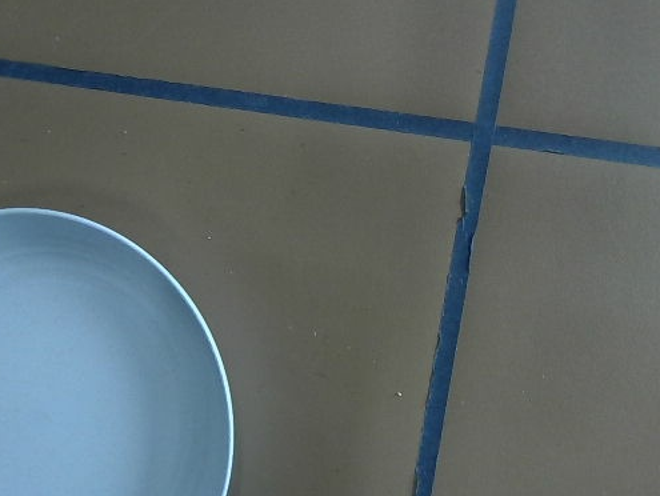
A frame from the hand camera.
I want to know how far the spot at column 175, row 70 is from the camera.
13.4 in
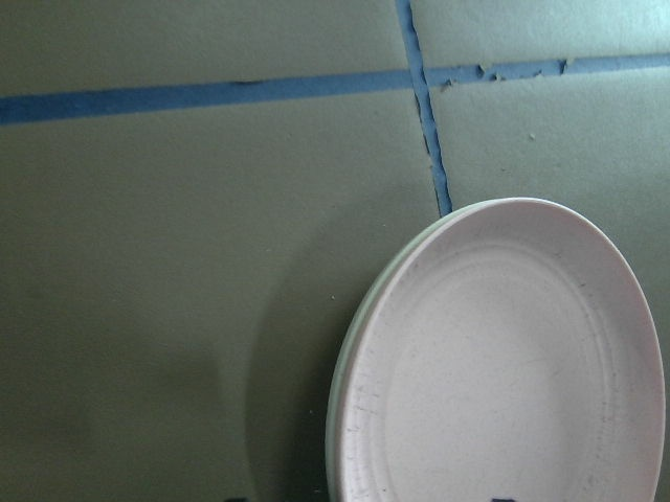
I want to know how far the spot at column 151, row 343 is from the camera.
7.7 in
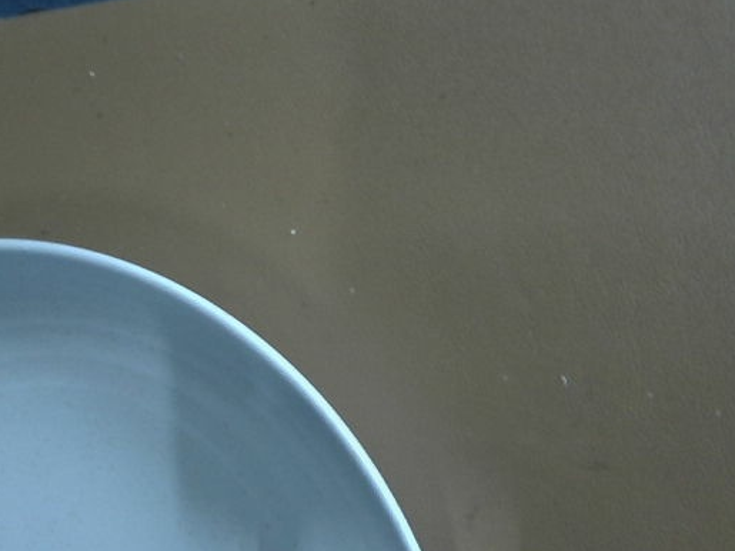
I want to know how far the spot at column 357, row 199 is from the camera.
6.7 in
